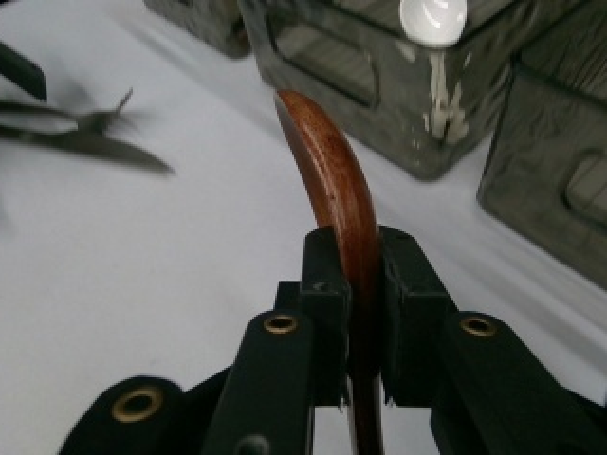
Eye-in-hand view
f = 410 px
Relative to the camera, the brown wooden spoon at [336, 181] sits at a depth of 87 millimeters.
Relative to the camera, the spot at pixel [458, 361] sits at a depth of 61 millimeters.
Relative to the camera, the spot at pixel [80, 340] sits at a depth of 197 millimeters.
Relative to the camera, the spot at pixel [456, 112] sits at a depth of 179 millimeters.
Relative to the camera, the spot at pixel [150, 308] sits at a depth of 199 millimeters.
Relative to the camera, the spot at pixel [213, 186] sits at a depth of 237 millimeters.
